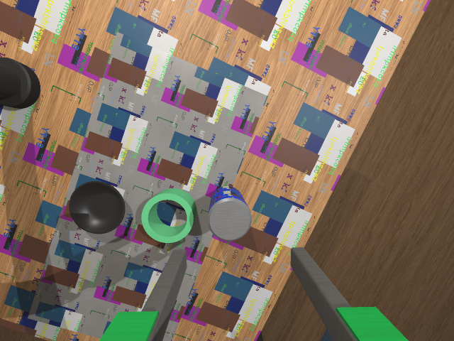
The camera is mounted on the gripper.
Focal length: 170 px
Give me the range from the camera to the can. A rough figure will do.

279 mm.

does the gripper need to shift right to line up with the roll of tape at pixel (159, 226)
Write 1 for yes and 0 for no.

0

Relative to my fingertips, how far to the side is the can? A rough figure will do.

Left by 7 mm.

Is the bowl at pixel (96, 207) less than 700 mm away from the gripper tips or not? Write 1 for yes and 0 for no.

1

From what the wrist cam shows, up or down to be dead-on pixel (113, 180)?

Up.

